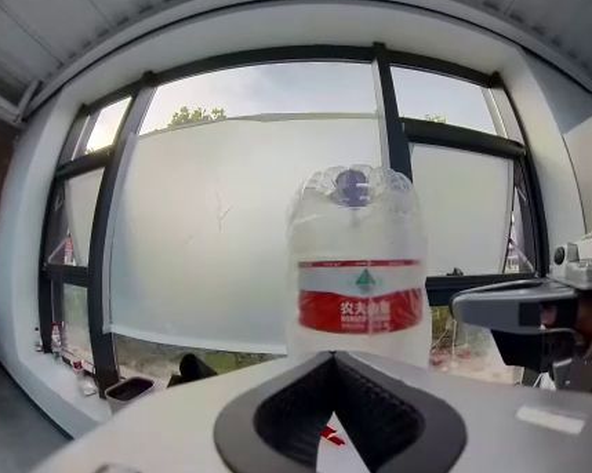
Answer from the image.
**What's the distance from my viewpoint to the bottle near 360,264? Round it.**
25 cm

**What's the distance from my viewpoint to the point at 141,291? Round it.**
107 cm

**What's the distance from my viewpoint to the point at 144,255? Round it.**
110 cm

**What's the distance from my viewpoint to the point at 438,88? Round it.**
106 cm

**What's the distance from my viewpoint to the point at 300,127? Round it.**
109 cm

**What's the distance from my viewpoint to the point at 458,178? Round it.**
95 cm

